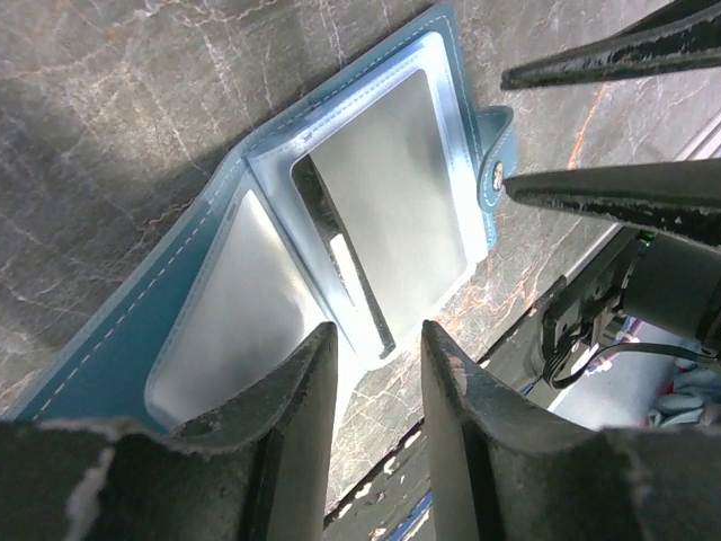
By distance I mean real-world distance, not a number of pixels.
The estimated distance from pixel [510, 158] to pixel [417, 452] is 156 millimeters.
The depth of pixel [497, 426] is 71 millimeters.
Of pixel [567, 20] and pixel [633, 97], the one sitting further away is pixel [633, 97].
Looking at pixel [359, 83] and pixel [417, 452], the one further back is pixel [417, 452].
The Euclidean distance from pixel [633, 97] to pixel [359, 83] measures 213 millimeters.
Between pixel [497, 426] and pixel [567, 20], the distance is 189 millimeters.
Checking pixel [510, 158] against pixel [675, 312], the one with less depth is pixel [510, 158].
